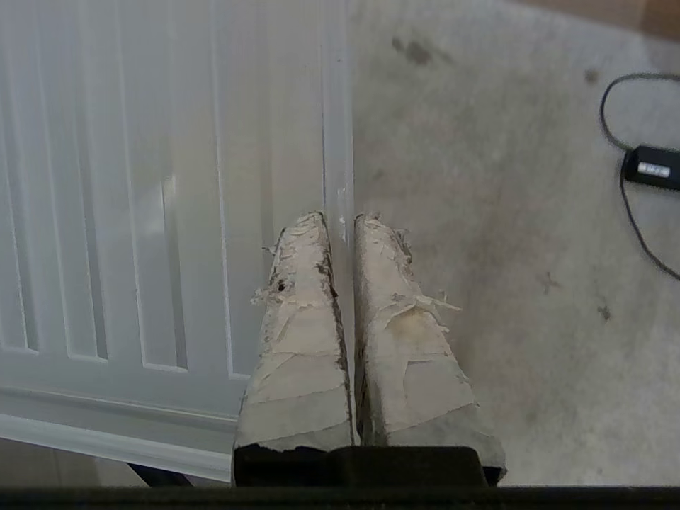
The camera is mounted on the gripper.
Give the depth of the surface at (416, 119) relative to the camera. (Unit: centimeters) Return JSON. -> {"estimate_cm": 72.6}
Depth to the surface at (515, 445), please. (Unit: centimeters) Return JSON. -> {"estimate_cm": 60.4}
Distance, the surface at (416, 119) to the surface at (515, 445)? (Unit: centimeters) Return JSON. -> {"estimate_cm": 48.5}
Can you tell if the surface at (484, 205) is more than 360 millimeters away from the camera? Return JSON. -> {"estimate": true}
